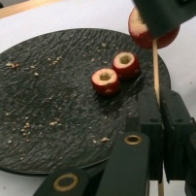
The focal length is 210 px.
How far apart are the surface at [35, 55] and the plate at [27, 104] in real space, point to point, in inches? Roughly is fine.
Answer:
3in
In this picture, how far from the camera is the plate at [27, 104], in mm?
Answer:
226mm
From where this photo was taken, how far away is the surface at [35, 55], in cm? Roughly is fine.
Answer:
28cm
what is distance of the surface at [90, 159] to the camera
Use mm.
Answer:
163mm
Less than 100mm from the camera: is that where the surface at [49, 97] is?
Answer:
no
